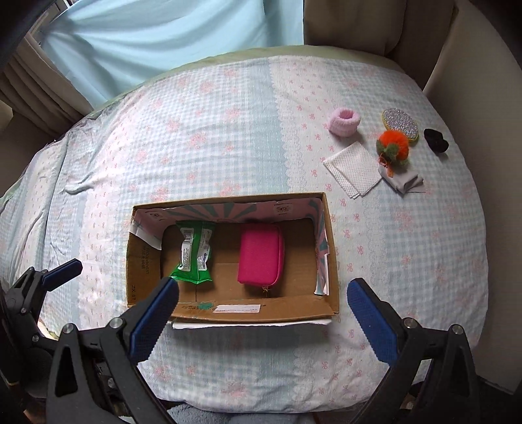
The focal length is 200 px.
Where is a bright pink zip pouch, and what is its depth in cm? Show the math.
Position in the image: (261, 254)
Endpoints: (259, 287), (264, 223)
Size in pixels = √((264 - 259)² + (287 - 223)²) = 64 px
True size ≈ 9.7 cm
Distance from the camera = focal length × true size / size in pixels = 200 × 9.7 / 64 = 30.3 cm
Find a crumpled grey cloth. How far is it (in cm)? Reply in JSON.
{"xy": [403, 181], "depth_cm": 31.1}
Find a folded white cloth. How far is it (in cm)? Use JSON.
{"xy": [354, 170], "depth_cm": 34.6}
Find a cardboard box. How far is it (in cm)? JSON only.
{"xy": [254, 311], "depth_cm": 24.2}
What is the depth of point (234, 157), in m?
0.39
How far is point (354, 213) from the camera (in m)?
0.33
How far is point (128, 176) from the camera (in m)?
0.42
